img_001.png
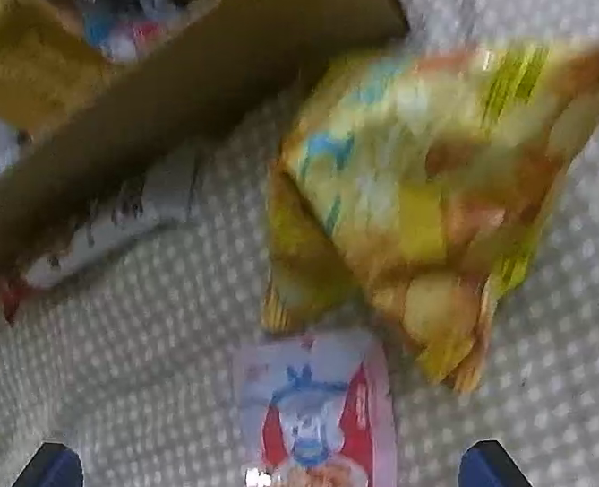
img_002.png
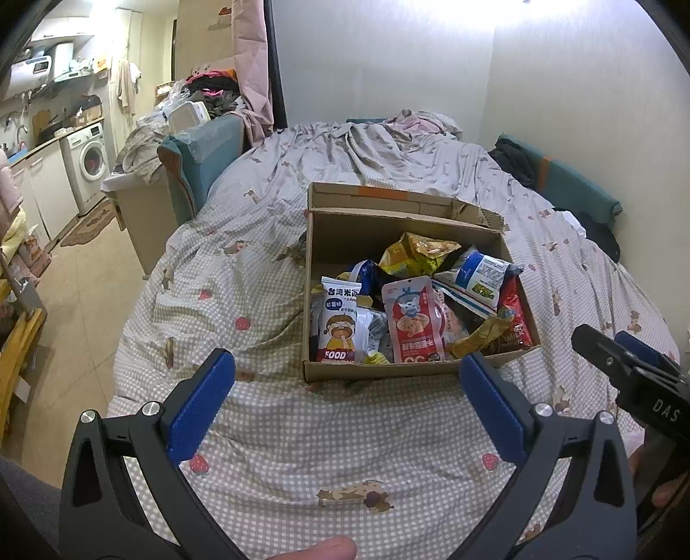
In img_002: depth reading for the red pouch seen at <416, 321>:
29.0cm.
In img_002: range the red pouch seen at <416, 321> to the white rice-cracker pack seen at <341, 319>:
8.8cm.
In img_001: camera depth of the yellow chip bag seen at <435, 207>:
11.8cm.
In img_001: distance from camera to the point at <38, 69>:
15.5cm.
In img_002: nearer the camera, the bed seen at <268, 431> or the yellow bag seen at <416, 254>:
The bed.
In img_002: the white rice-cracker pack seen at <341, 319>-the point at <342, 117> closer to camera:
The white rice-cracker pack seen at <341, 319>.
